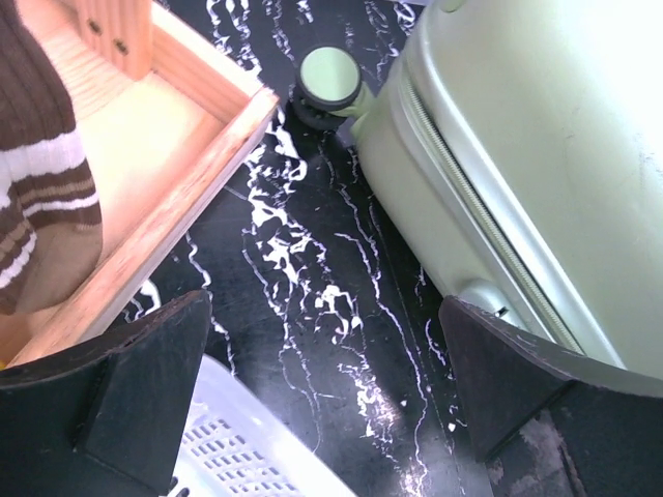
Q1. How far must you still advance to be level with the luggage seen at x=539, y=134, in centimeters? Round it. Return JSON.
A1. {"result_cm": 10}

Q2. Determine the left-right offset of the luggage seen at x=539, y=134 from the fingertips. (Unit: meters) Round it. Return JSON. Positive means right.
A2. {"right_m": 0.11}

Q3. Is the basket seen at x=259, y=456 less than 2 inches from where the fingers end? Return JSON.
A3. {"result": false}

